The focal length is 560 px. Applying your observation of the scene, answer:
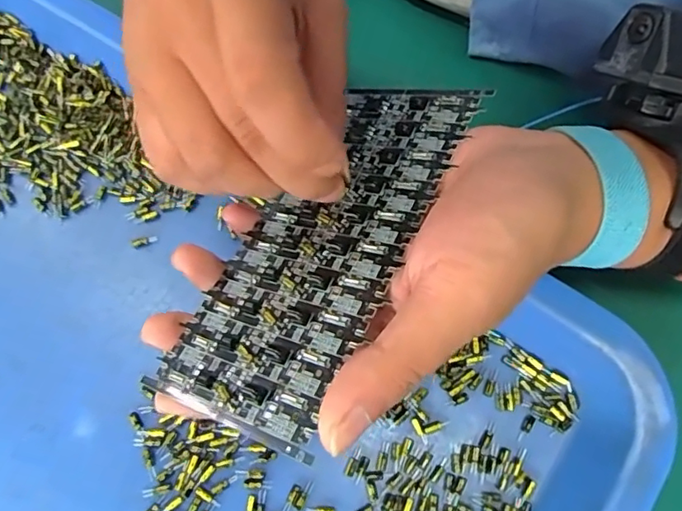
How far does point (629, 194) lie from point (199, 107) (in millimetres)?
159

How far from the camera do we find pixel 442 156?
226 mm

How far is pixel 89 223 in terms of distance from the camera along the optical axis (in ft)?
0.940

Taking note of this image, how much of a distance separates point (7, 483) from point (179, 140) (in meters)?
0.181

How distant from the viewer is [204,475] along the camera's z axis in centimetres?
25.1

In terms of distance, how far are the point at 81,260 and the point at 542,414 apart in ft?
0.786

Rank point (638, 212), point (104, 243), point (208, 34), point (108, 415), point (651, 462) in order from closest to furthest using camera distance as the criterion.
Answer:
1. point (208, 34)
2. point (638, 212)
3. point (651, 462)
4. point (108, 415)
5. point (104, 243)

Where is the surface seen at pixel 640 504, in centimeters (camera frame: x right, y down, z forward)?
(12.0, 10.0, 22.8)

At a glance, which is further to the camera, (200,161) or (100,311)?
(100,311)

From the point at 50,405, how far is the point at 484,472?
20.4 centimetres

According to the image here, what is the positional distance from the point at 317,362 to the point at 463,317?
0.168ft

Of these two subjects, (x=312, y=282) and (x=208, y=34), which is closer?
(x=208, y=34)

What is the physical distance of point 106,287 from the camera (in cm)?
27.7

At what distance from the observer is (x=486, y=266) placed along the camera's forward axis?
0.578ft

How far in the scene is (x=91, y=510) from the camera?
9.72 inches

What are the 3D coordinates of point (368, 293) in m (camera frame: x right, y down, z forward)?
(0.010, 0.013, 0.200)

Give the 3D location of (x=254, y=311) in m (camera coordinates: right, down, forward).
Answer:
(-0.033, 0.021, 0.215)

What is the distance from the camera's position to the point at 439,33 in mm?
334

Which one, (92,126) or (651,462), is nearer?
(651,462)

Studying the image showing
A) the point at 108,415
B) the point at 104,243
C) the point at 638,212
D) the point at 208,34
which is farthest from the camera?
the point at 104,243

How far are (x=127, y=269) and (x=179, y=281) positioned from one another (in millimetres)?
28

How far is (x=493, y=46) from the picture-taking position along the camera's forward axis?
319 millimetres

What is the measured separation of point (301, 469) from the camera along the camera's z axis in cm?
25.5
